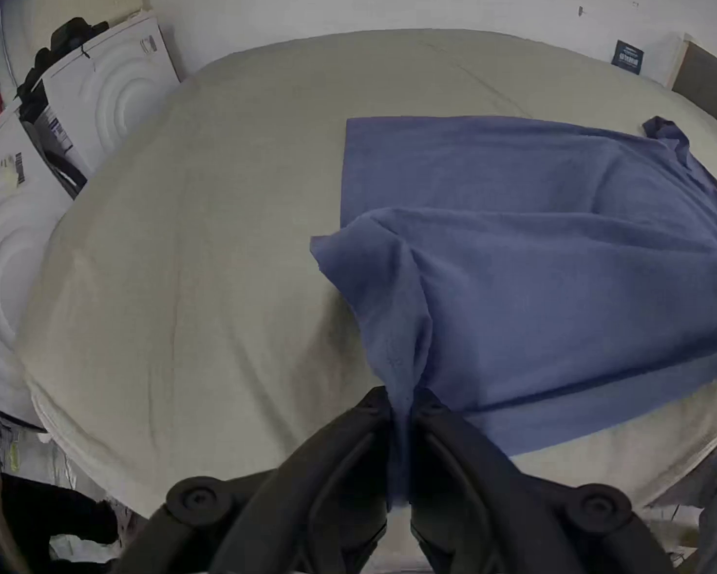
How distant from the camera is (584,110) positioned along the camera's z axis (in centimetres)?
26.5

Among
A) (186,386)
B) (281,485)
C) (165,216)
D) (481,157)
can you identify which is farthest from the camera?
(165,216)

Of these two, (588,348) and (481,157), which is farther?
(481,157)

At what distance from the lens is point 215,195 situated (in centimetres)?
25.3

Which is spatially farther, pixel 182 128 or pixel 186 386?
pixel 182 128

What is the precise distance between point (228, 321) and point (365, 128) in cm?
22.7

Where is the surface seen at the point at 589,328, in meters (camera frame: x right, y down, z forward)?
(0.145, 0.029, 0.133)

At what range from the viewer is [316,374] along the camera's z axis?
0.160 meters

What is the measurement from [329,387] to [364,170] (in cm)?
17.7

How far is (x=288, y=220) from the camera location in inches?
8.54

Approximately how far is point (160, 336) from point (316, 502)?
0.209m

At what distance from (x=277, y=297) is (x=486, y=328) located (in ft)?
0.447

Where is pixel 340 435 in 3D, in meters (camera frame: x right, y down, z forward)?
(-0.007, 0.044, 0.075)

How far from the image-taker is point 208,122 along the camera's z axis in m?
0.360

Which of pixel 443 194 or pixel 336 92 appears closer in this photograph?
pixel 443 194

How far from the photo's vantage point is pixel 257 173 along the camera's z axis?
25.5 centimetres

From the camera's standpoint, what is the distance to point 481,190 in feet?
0.642

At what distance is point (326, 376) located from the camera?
15.9 centimetres

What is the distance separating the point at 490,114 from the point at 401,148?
0.461ft

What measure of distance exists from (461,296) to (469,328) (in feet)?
0.068

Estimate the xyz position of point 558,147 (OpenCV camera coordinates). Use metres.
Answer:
(0.197, -0.142, 0.204)

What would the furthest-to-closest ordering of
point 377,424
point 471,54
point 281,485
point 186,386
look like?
point 471,54
point 186,386
point 377,424
point 281,485

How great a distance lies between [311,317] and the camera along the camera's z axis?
176 mm
